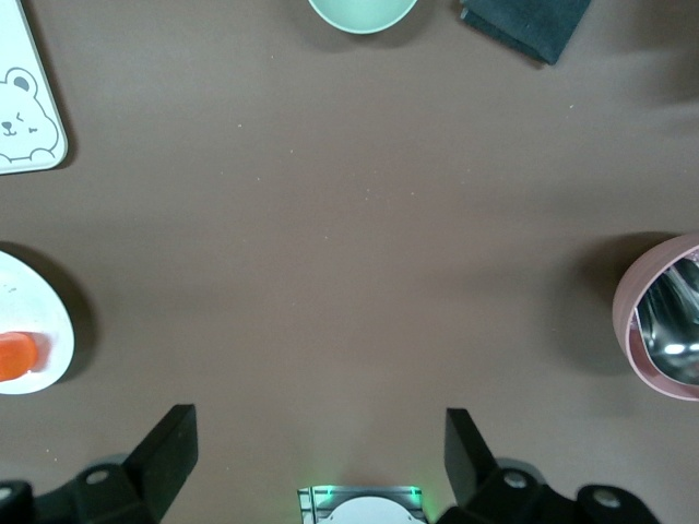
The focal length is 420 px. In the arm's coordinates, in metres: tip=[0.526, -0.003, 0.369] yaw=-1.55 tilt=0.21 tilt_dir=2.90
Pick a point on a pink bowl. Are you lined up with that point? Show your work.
Pink bowl: at (663, 255)
Where the gripper would land: (357, 216)
Gap right in the image ≈ 0.326 m
Gap up in the image ≈ -0.025 m
Image right, in the arm's axes = (cos(yaw), sin(yaw)) = (cos(-1.55), sin(-1.55)) = (0.021, -1.000)
Image up, in the arm's axes = (-sin(yaw), cos(yaw)) = (1.000, 0.021)
Move = gap right × image right + gap up × image up = 0.326 × (0.021, -1.000) + (-0.025) × (1.000, 0.021) = (-0.018, -0.327) m
Target = tip + move = (0.526, -0.003) + (-0.018, -0.327) = (0.508, -0.330) m
Length of the move = √((-0.018)² + (-0.327)²) = 0.327 m
Lined up (within 0.02 m)? 0.327 ≥ 0.02, so no
